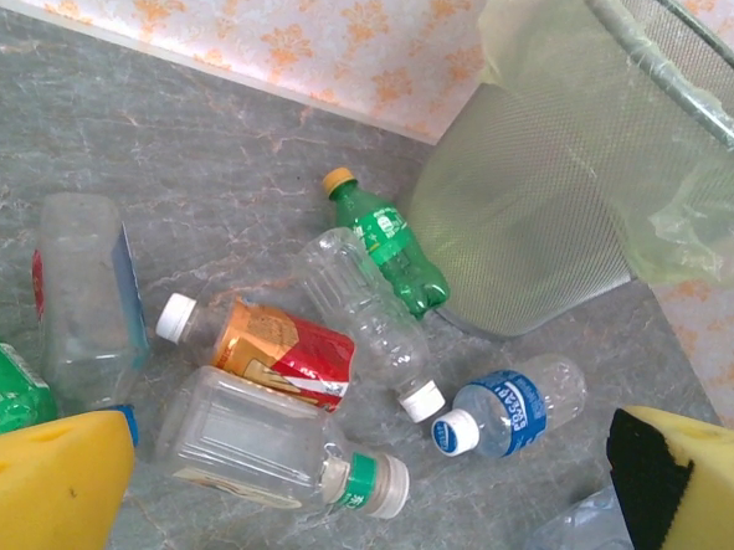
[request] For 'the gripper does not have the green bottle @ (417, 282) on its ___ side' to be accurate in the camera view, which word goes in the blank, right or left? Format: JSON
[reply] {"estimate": "left"}
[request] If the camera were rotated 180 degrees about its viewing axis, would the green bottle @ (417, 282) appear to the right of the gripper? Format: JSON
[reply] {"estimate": "no"}
